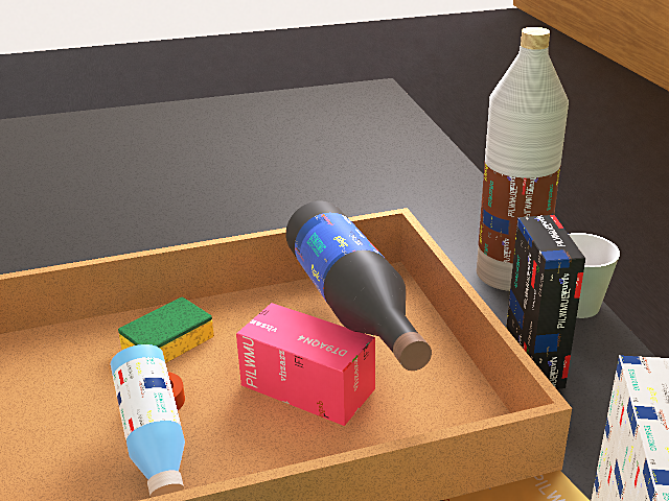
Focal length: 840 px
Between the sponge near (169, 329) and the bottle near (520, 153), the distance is 17.2in.
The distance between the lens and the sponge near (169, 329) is 36.5in.
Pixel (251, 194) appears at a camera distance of 50.3in.
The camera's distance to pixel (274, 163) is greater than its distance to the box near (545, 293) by 22.1in.
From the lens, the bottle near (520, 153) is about 37.2in away.
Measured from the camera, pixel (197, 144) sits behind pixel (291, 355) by 24.5in.
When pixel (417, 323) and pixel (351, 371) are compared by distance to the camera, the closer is pixel (351, 371).
